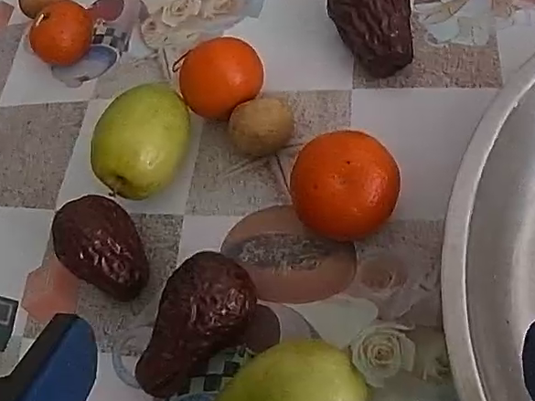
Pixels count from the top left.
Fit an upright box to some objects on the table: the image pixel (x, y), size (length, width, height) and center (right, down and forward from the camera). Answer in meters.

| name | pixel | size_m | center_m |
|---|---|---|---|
| dried red date | [207, 306] | [0.054, 0.027, 0.031] | [-0.024, 0.048, 0.197] |
| orange citrus fruit | [345, 184] | [0.037, 0.034, 0.032] | [0.030, -0.002, 0.206] |
| dried red date | [94, 237] | [0.039, 0.032, 0.031] | [-0.063, 0.020, 0.220] |
| orange citrus fruit | [219, 74] | [0.035, 0.027, 0.032] | [-0.018, -0.049, 0.240] |

